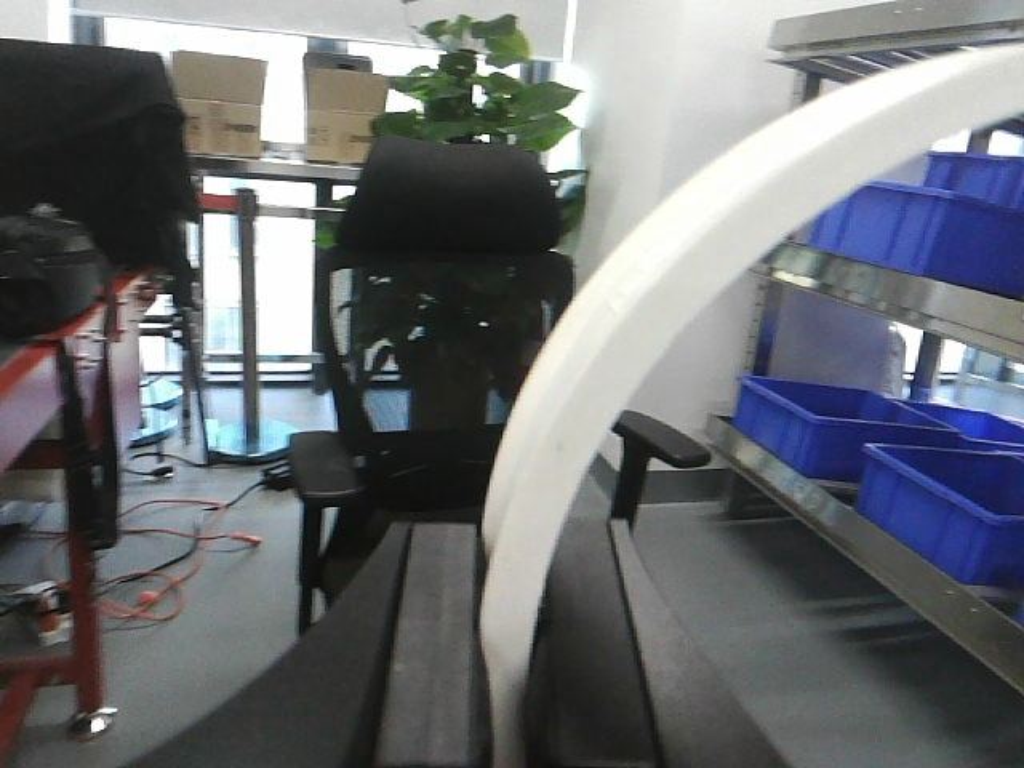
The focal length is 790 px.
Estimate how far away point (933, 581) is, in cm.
154.2
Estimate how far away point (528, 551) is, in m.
0.083
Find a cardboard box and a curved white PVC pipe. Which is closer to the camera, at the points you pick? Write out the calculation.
Cardboard box: pixel (218, 88), depth ~ 229.2 cm
Curved white PVC pipe: pixel (724, 220), depth ~ 7.8 cm
Comparison: 7.8 < 229.2
Closer to the camera: curved white PVC pipe
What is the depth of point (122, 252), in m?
1.663
